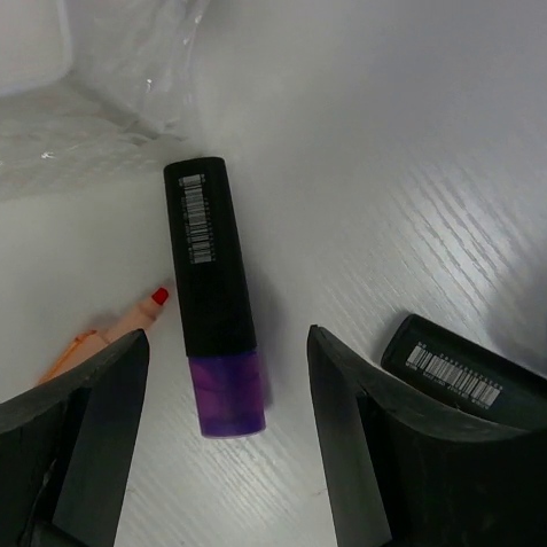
would 20 mm of forward travel leave the gripper short of the pink-black marker seen at [206, 245]
1) No 2) Yes
2) Yes
does the gripper need to shift right to line up with the orange marker seen at [86, 344]
1) No 2) Yes
1) No
teleop check: sideways distance from claw to the pink-black marker seen at [206, 245]?
left 8 mm
